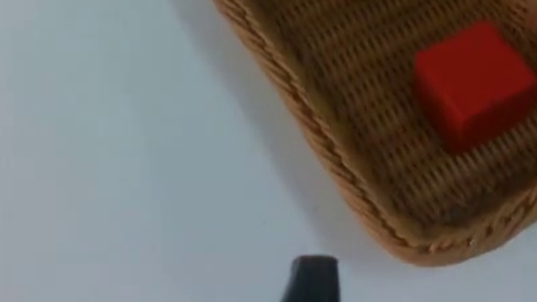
Q: How wide is the red cube, for grasping purposes? Give it in metres.
A: about 0.062 m
